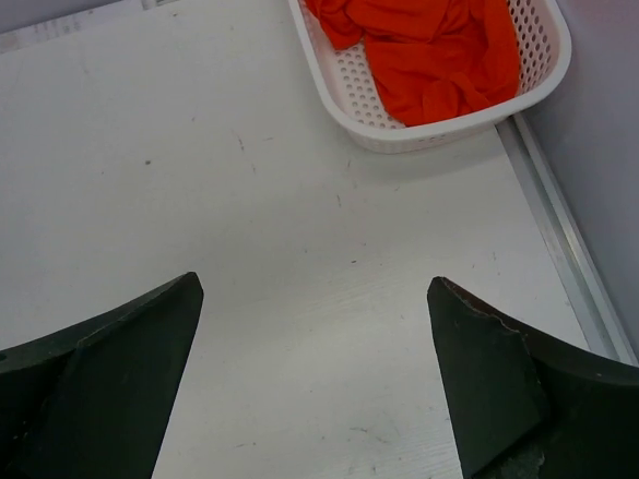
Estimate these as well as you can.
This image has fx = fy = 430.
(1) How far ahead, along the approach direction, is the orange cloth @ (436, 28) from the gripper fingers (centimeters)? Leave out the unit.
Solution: 39
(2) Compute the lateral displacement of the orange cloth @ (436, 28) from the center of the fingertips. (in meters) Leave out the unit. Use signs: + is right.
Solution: 0.12
